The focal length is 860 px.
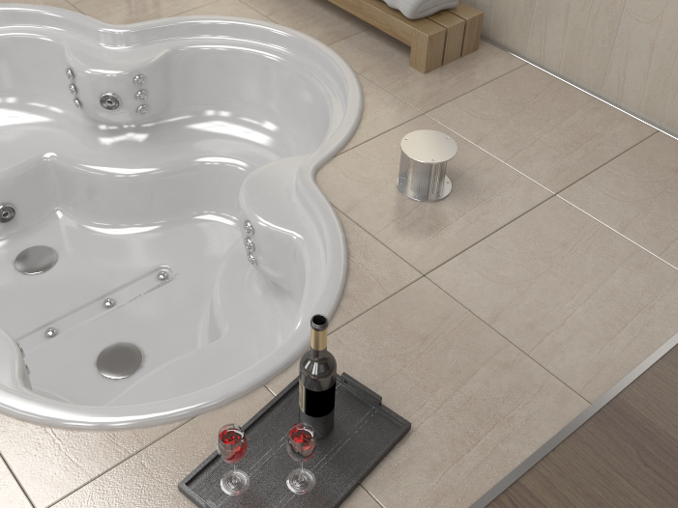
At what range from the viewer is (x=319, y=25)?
118 inches

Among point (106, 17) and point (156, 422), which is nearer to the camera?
point (156, 422)

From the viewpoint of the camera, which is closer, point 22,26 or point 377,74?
point 377,74

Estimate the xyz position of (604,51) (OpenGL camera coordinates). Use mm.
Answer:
(812, 619, -2613)

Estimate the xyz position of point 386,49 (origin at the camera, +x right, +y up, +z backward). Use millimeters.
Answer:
(160, 692, -2877)

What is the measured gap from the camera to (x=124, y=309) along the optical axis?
283 centimetres

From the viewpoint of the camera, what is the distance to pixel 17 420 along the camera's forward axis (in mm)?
1727

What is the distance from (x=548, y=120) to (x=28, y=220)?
6.06 feet

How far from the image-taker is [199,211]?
125 inches

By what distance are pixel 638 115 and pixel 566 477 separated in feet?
4.45

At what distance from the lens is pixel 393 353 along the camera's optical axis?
1893mm

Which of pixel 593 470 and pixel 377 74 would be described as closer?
pixel 593 470

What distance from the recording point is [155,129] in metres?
3.09

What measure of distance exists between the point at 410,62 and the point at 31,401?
64.7 inches

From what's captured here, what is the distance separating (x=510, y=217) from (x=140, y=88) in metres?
1.38

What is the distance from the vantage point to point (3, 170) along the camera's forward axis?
2956mm

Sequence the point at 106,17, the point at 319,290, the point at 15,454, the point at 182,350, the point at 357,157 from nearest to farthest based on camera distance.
the point at 15,454 → the point at 319,290 → the point at 357,157 → the point at 182,350 → the point at 106,17

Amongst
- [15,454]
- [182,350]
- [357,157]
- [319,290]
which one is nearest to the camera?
[15,454]

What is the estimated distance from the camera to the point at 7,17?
2992 mm

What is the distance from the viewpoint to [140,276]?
2948mm

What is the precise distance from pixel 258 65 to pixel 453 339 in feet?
4.76

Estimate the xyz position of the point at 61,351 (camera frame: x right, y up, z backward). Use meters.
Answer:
(-0.87, -0.30, -2.69)

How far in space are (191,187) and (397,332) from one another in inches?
55.3
